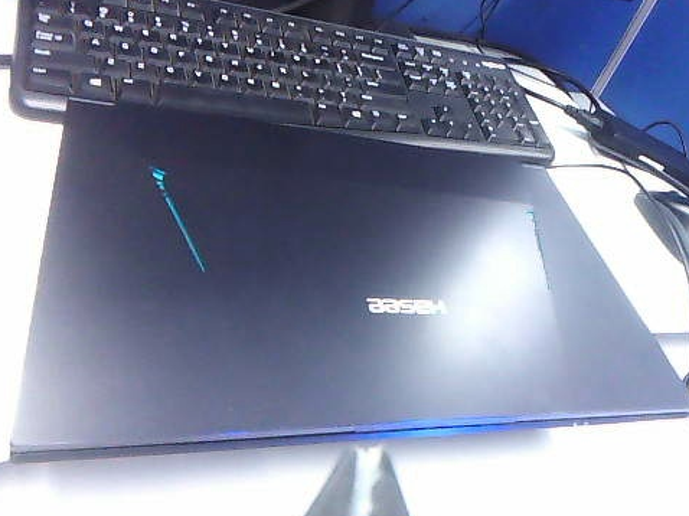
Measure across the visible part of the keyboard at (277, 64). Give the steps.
True size ≈ 43.3 cm
Edge pixels: (16, 40), (519, 87)
Apparent size = √((519 - 16)² + (87 - 40)²) = 505 px
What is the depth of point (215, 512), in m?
0.307
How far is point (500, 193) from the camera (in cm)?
49.6
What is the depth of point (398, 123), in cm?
53.8
